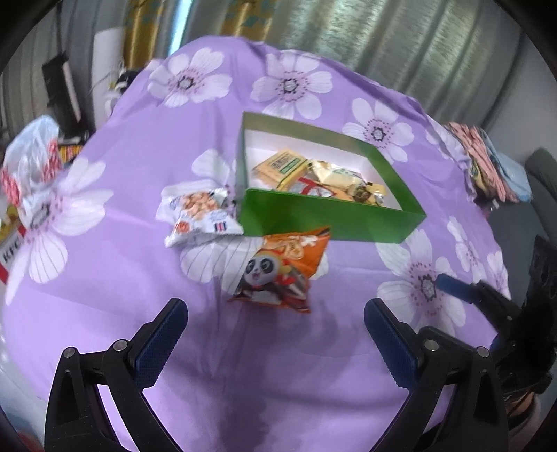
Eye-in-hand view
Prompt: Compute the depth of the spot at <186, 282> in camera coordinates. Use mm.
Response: About 184mm

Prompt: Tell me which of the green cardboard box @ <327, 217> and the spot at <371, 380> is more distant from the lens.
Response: The green cardboard box @ <327, 217>

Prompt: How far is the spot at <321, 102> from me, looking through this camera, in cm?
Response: About 50.9cm

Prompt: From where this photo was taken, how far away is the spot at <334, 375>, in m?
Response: About 0.165m

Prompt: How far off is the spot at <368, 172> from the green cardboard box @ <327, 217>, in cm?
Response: About 24.1cm

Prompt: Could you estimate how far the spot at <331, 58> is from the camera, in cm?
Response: About 71.5cm

